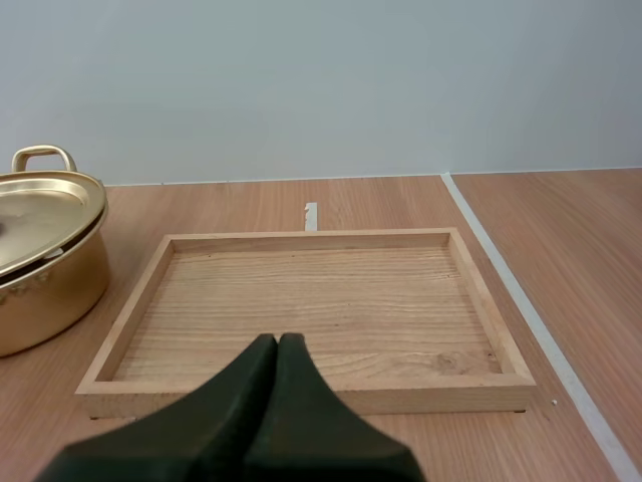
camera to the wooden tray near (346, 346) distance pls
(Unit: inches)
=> 10.1
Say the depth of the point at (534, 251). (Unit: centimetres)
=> 34.7
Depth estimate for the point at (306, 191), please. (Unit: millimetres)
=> 453
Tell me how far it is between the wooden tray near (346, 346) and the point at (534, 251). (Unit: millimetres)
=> 206
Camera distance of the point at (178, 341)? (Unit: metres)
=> 0.265
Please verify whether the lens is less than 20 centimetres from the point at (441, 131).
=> No
